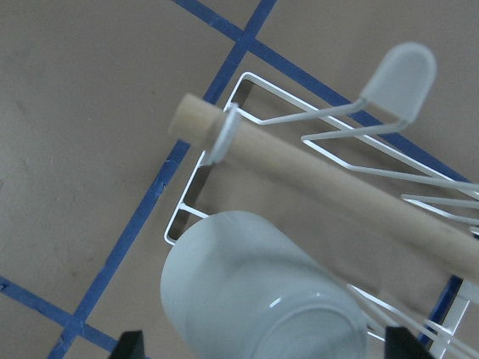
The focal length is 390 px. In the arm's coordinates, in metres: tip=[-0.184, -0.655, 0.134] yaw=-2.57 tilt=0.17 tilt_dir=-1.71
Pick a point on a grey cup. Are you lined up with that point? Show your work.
Grey cup: pixel (265, 314)
Where the gripper would land: (261, 337)
Offset right in the picture ≈ -0.003 m
Offset up in the picture ≈ 0.017 m
Picture right, in the arm's axes = (cos(yaw), sin(yaw)) = (cos(-2.57), sin(-2.57)) = (-0.841, -0.541)
Picture up, in the arm's axes = (-sin(yaw), cos(yaw)) = (0.541, -0.841)
Move = offset right · picture right + offset up · picture up = -0.003 · (-0.841, -0.541) + 0.017 · (0.541, -0.841) = (0.012, -0.013) m
New position = tip + move = (-0.184, -0.655) + (0.012, -0.013) = (-0.172, -0.668) m
Length of the move = √(0.012² + (-0.013)²) = 0.018 m
Lined up (within 0.02 m)? 0.018 < 0.02, so yes
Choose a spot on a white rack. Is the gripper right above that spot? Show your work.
White rack: pixel (400, 75)
Where the gripper would land: (261, 337)
Offset right in the picture ≈ 0.043 m
Offset up in the picture ≈ 0.096 m
Picture right, in the arm's axes = (cos(yaw), sin(yaw)) = (cos(-2.57), sin(-2.57)) = (-0.841, -0.541)
Picture up, in the arm's axes = (-sin(yaw), cos(yaw)) = (0.541, -0.841)
Move = offset right · picture right + offset up · picture up = 0.043 · (-0.841, -0.541) + 0.096 · (0.541, -0.841) = (0.016, -0.104) m
New position = tip + move = (-0.184, -0.655) + (0.016, -0.104) = (-0.168, -0.759) m
Length of the move = √(0.016² + (-0.104)²) = 0.105 m
Lined up (within 0.02 m)? 0.105 ≥ 0.02, so no
